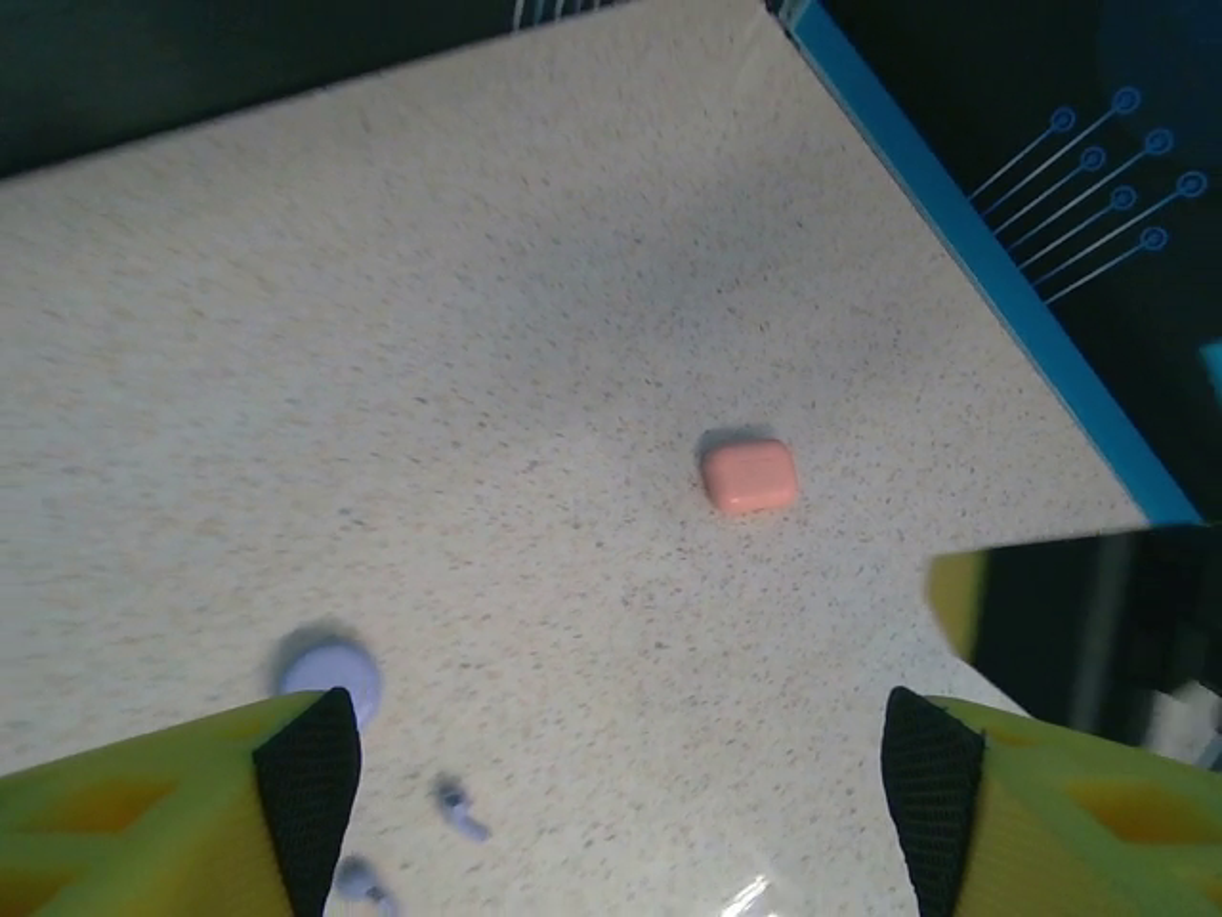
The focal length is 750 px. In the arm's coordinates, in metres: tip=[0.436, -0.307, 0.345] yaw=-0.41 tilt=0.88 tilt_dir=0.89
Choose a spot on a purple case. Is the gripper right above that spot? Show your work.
Purple case: pixel (329, 671)
Spot straight below the gripper: (432, 734)
Error right in the picture ≈ -0.053 m
Error up in the picture ≈ 0.028 m
Picture right, in the arm's axes = (cos(yaw), sin(yaw)) = (cos(-0.41), sin(-0.41)) = (0.917, -0.399)
Picture up, in the arm's axes = (-sin(yaw), cos(yaw)) = (0.399, 0.917)
Move = error right × picture right + error up × picture up = -0.053 × (0.917, -0.399) + 0.028 × (0.399, 0.917) = (-0.037, 0.047) m
New position = tip + move = (0.436, -0.307) + (-0.037, 0.047) = (0.399, -0.260) m
Distance to move = √((-0.037)² + 0.047²) = 0.060 m
Lined up (within 0.02 m)? 0.060 ≥ 0.02, so no
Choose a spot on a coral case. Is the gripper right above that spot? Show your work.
Coral case: pixel (747, 474)
Spot straight below the gripper: (432, 734)
Error right in the picture ≈ 0.174 m
Error up in the picture ≈ 0.153 m
Picture right, in the arm's axes = (cos(yaw), sin(yaw)) = (cos(-0.41), sin(-0.41)) = (0.917, -0.399)
Picture up, in the arm's axes = (-sin(yaw), cos(yaw)) = (0.399, 0.917)
Move = error right × picture right + error up × picture up = 0.174 × (0.917, -0.399) + 0.153 × (0.399, 0.917) = (0.221, 0.071) m
New position = tip + move = (0.436, -0.307) + (0.221, 0.071) = (0.657, -0.236) m
Distance to move = √(0.221² + 0.071²) = 0.232 m
Lined up (within 0.02 m)? 0.232 ≥ 0.02, so no
